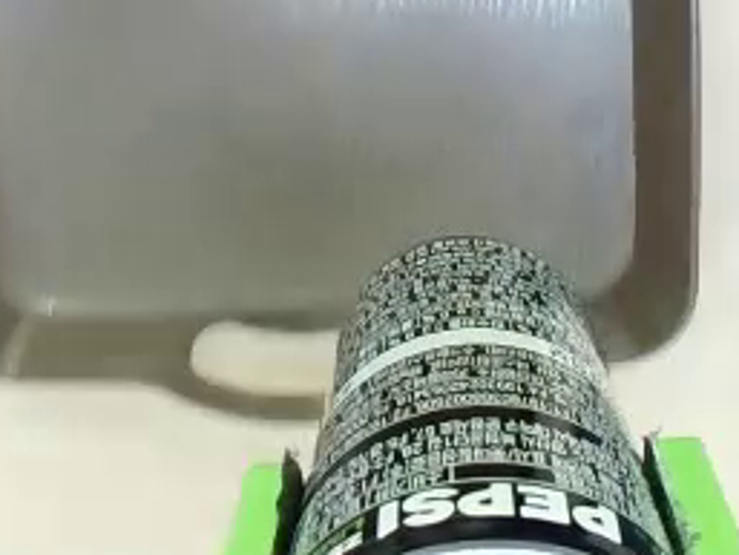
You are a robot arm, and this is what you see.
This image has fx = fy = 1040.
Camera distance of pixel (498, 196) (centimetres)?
Depth: 37.6 cm.
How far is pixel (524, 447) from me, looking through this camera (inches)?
4.9 in from the camera.
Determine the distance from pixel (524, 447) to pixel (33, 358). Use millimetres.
It comes to 310 mm.
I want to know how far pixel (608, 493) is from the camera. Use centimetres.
Around 11.9 cm.
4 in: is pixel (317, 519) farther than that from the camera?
Yes.
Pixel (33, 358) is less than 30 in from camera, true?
Yes.
